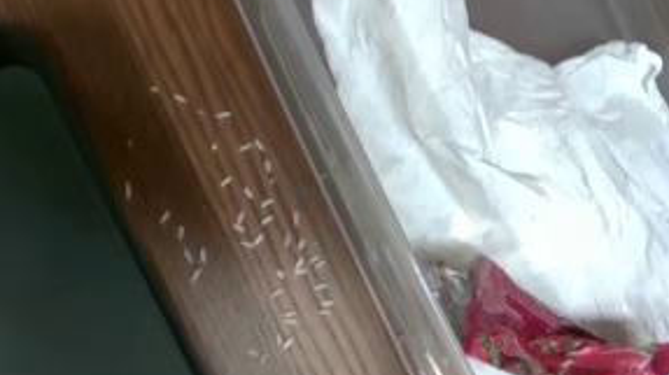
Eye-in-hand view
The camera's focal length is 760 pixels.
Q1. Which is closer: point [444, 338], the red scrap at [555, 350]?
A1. point [444, 338]

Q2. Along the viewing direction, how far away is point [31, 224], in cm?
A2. 33.7

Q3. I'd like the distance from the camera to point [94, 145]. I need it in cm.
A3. 34.3

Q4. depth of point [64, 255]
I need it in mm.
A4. 339

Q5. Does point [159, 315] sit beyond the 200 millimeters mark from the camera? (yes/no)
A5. Yes.

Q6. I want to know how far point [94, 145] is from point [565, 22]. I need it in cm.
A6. 23.6

